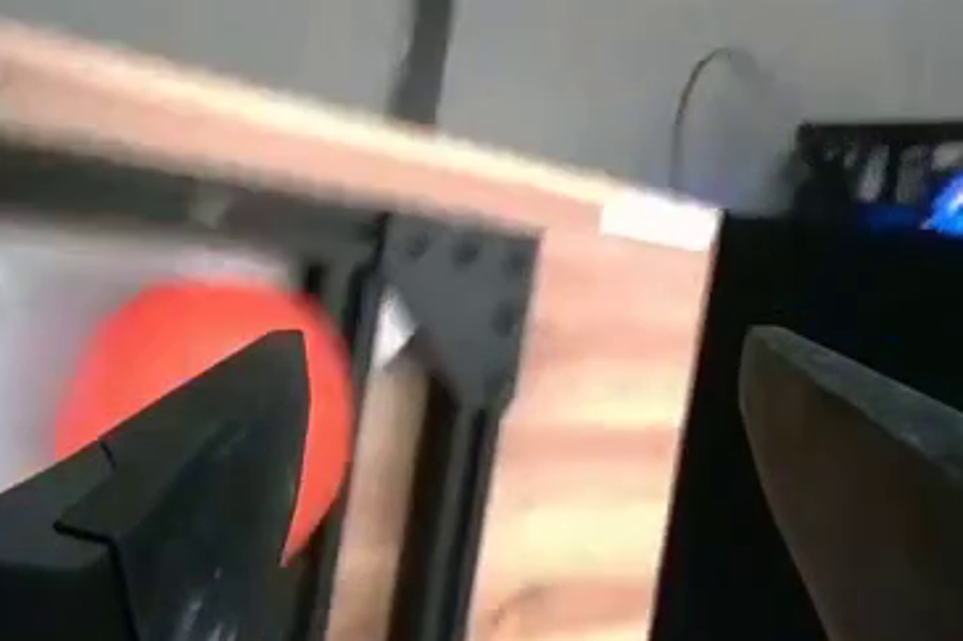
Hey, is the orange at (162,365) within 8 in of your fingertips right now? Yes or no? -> Yes.
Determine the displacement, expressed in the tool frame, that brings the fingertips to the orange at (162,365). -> 2.8 in to the left / 1.5 in down / 2.6 in forward.
